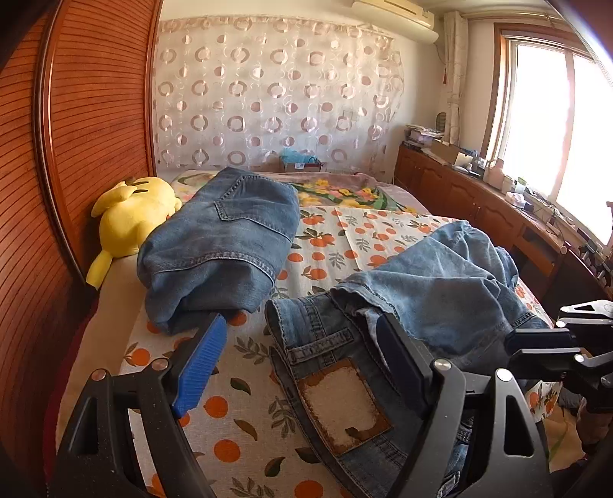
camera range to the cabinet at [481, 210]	1242 millimetres
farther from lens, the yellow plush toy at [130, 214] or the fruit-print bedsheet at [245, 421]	the yellow plush toy
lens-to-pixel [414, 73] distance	1547 millimetres
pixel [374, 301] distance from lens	195 millimetres
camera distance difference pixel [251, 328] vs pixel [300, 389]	65 millimetres
